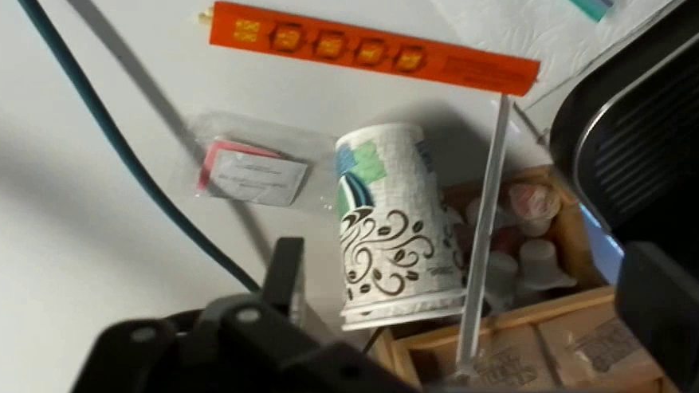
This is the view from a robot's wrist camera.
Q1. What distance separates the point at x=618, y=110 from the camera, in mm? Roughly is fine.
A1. 405

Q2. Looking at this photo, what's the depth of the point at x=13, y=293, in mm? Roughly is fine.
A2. 442

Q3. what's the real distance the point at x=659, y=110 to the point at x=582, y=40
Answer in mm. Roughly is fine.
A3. 76

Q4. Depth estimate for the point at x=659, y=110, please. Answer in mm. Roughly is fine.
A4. 413

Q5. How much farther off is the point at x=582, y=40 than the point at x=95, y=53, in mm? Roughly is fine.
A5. 61

